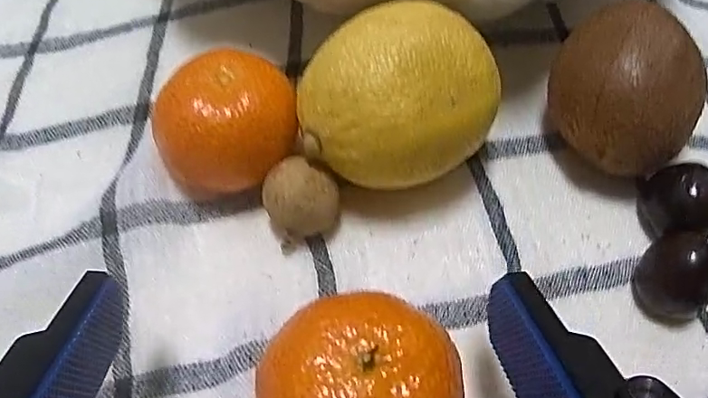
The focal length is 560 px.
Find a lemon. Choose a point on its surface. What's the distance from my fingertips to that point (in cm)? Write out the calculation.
Where the fingertips would meet: pixel (304, 275), depth ~ 13.1 cm
Lemon: pixel (399, 98), depth ~ 14.3 cm
Forward = object depth - fingertip depth = 14.3 - 13.1 = 1.2 cm
Right of the fingertips ~ 2.5 cm
Down from the fingertips ~ -4.3 cm
Distance = sqrt(forward**2 + right**2 + down**2) = sqrt(1.2**2 + 2.5**2 + (-4.3)**2) = 5.1 cm
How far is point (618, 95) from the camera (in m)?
0.151
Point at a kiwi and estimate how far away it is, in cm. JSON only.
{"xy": [630, 77], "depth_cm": 15.0}
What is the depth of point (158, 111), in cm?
16.4
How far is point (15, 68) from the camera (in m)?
0.219
